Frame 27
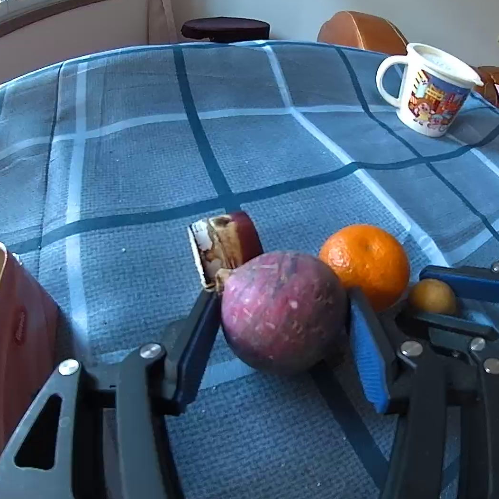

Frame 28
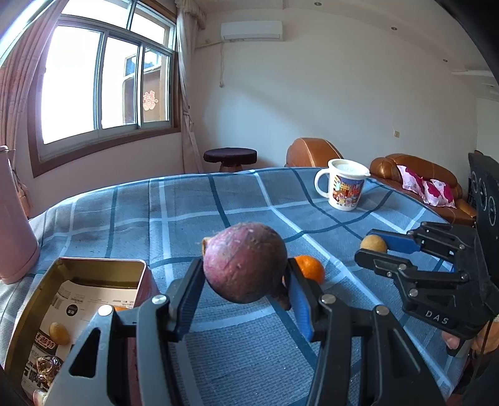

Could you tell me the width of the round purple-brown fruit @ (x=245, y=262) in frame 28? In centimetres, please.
4.6 centimetres wide.
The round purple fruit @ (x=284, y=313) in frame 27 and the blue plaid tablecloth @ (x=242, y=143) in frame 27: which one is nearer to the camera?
The round purple fruit is in front.
